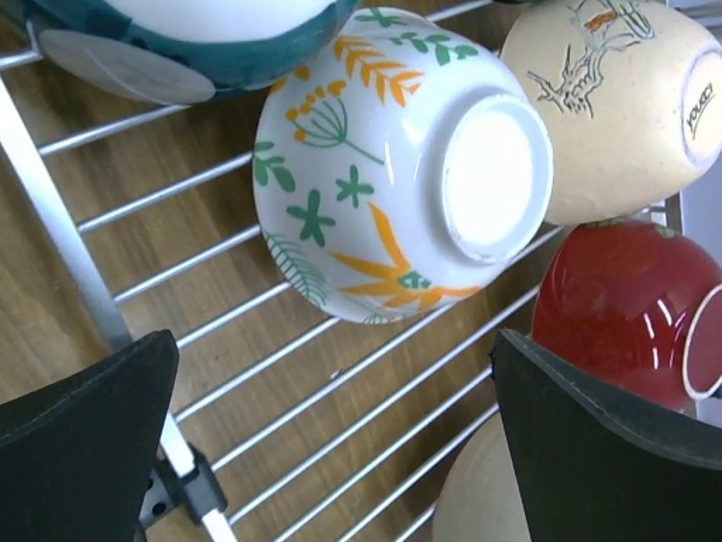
**Question:** I want to know how far the surface at 537,299 is from the camera. [centimetres]
**Answer:** about 28.8 centimetres

**Question:** I want to know how far the surface at 198,64 is from the camera. [centimetres]
**Answer:** about 12.7 centimetres

**Question:** I want to know how far the surface at 247,290 is from the camera. [centimetres]
**Answer:** about 24.0 centimetres

